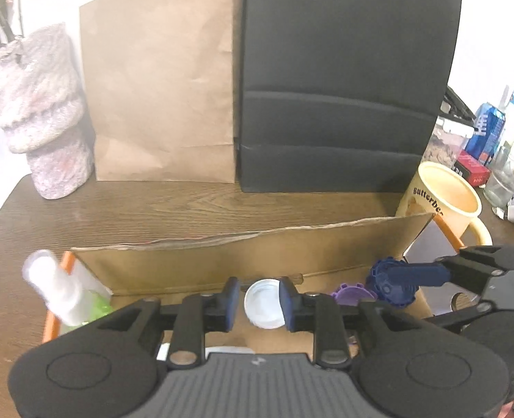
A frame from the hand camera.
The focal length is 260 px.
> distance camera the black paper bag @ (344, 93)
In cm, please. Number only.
24.9
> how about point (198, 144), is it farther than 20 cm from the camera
yes
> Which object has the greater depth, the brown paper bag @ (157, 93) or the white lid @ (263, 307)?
brown paper bag
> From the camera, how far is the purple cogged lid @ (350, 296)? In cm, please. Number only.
19.9
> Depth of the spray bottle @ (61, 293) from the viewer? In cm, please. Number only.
8.8
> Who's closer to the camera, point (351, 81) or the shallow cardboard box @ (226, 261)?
shallow cardboard box @ (226, 261)
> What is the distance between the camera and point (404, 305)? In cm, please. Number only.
19.3
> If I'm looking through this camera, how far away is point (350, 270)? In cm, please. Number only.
24.1
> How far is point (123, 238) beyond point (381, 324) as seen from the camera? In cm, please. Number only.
18.6
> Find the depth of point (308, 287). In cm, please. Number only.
22.6
